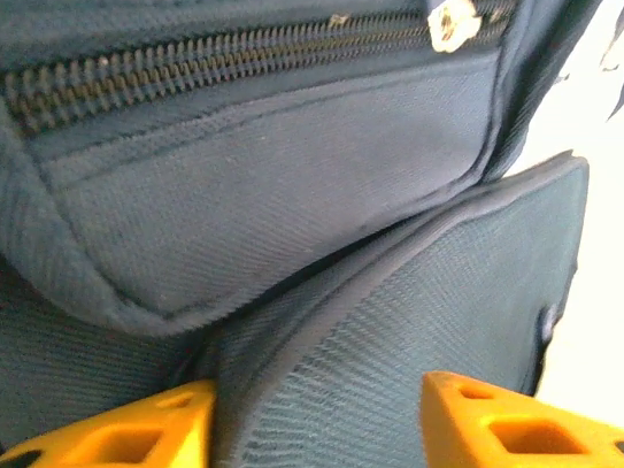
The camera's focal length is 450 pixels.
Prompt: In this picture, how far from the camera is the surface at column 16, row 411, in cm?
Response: 6.8 cm

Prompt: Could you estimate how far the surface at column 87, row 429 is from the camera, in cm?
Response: 7.1 cm

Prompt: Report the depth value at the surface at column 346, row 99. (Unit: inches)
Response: 3.4 in

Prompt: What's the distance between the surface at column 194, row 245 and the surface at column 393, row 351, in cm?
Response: 5.9 cm

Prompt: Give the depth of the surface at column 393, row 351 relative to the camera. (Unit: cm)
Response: 10.8 cm

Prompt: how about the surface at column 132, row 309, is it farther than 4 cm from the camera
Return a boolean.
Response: True

